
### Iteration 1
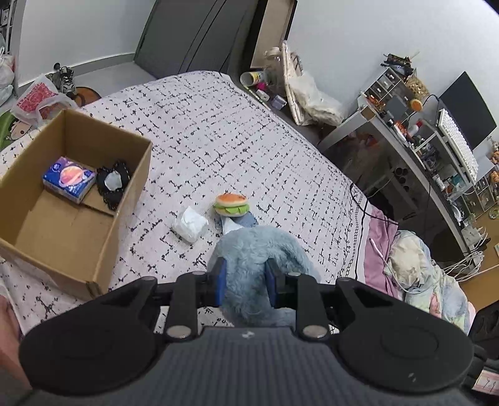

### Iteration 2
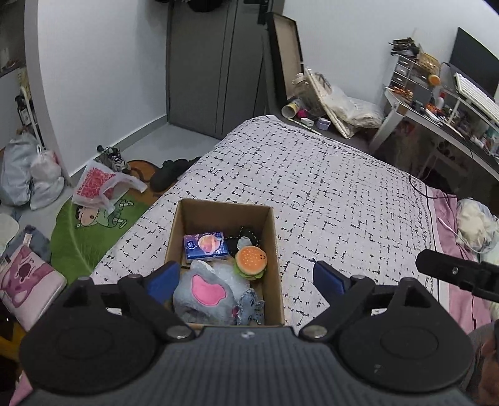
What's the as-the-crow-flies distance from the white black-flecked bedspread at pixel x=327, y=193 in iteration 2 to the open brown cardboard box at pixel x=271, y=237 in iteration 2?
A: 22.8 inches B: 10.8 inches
B
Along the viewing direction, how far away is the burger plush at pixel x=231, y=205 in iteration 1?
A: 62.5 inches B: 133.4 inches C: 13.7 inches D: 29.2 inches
C
